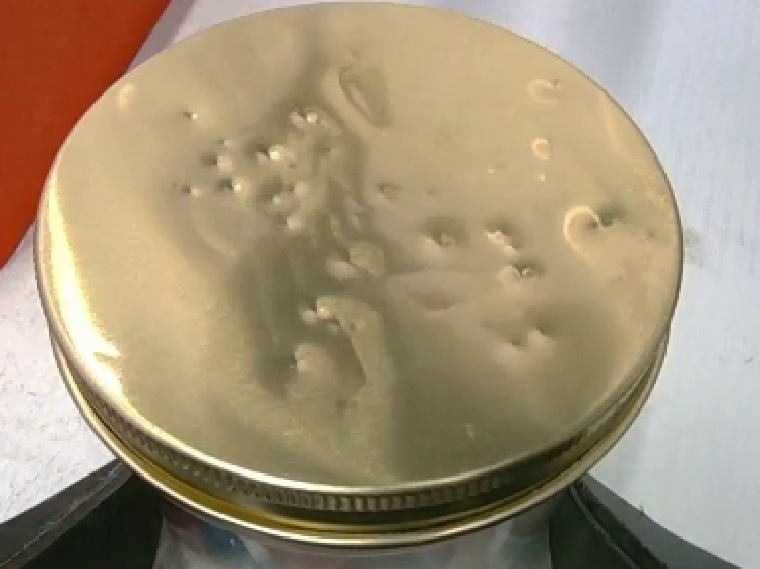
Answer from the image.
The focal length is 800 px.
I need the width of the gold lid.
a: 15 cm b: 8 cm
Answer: b
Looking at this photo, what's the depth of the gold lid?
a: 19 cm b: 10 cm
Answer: b
